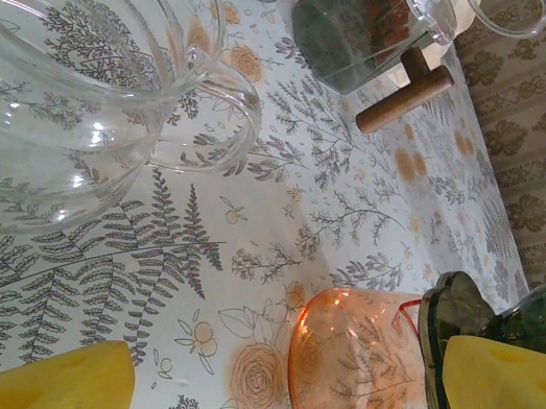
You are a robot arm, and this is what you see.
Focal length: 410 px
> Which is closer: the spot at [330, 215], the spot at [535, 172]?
spot at [330, 215]
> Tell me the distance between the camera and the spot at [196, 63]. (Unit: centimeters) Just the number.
24.8
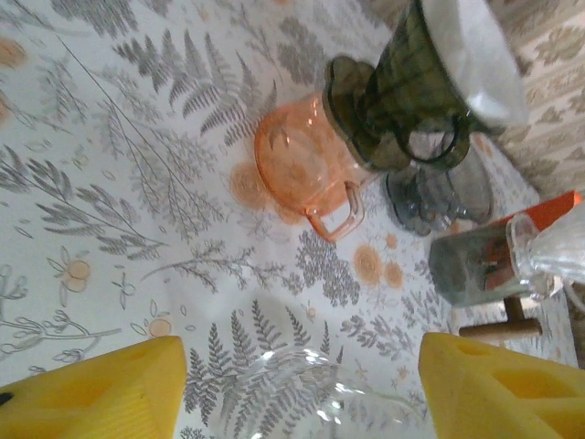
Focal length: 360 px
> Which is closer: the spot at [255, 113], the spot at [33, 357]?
spot at [33, 357]
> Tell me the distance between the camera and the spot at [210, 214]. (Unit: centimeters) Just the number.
26.3
